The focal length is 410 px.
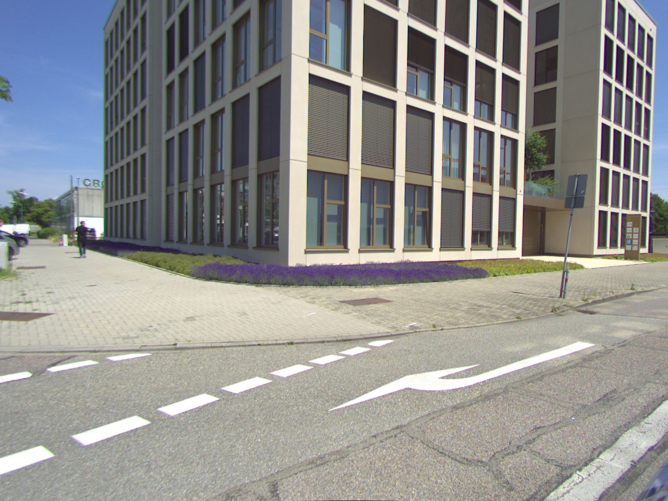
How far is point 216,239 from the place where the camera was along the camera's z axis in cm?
2231

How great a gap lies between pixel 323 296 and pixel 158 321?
4009 millimetres

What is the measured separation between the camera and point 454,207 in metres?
21.4

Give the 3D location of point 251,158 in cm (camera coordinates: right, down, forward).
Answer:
(-349, -378, 1786)

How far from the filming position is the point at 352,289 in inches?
461

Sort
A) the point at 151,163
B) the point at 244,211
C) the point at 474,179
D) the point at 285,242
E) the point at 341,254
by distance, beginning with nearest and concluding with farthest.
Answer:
1. the point at 285,242
2. the point at 341,254
3. the point at 244,211
4. the point at 474,179
5. the point at 151,163

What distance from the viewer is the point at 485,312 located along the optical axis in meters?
9.27

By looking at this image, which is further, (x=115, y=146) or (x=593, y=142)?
(x=115, y=146)

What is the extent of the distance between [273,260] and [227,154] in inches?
256

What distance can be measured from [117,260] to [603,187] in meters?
35.9

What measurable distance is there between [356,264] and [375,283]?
13.2 ft

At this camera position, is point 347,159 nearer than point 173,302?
No

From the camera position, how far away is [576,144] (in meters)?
33.8

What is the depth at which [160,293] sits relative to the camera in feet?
34.4

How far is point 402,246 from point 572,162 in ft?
78.3

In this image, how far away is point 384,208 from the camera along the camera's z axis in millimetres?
19589

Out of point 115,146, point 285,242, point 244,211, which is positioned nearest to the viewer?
point 285,242

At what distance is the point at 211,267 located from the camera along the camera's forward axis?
12960mm

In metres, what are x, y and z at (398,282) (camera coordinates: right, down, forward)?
(2.09, 0.98, 13.30)

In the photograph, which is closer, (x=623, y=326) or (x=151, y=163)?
(x=623, y=326)

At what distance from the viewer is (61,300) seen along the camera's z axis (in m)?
9.42

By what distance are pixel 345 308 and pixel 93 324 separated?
4.74 metres

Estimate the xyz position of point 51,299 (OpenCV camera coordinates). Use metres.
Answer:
(-6.25, 1.05, 9.56)
